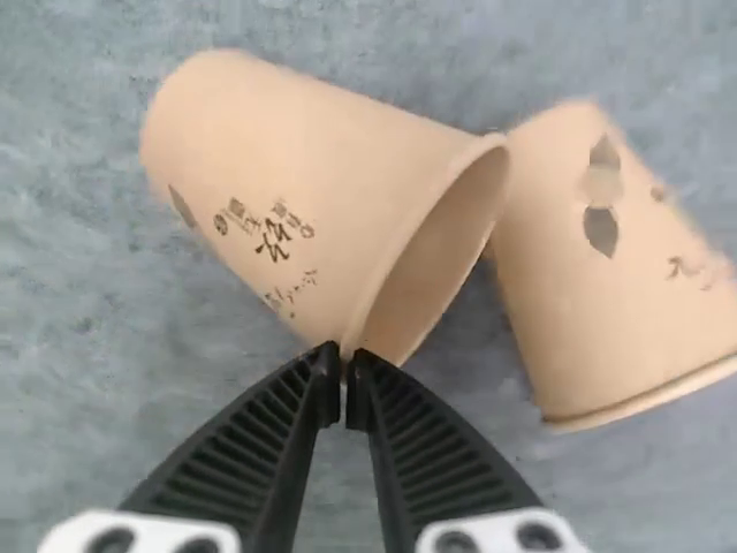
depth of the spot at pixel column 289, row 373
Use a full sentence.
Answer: Along the camera's viewing axis, the spot at pixel column 289, row 373 is 11.4 centimetres out.
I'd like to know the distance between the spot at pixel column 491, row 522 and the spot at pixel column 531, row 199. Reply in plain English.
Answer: Straight-line distance, the spot at pixel column 491, row 522 to the spot at pixel column 531, row 199: 11.8 centimetres.
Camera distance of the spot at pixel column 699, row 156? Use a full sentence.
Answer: In camera coordinates, the spot at pixel column 699, row 156 has a depth of 23.3 centimetres.
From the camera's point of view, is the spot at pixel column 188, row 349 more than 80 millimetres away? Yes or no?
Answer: yes
